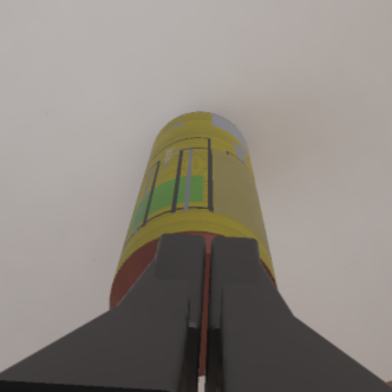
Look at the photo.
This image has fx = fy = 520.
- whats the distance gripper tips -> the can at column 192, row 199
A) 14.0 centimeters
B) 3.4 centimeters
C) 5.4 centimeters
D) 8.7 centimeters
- C
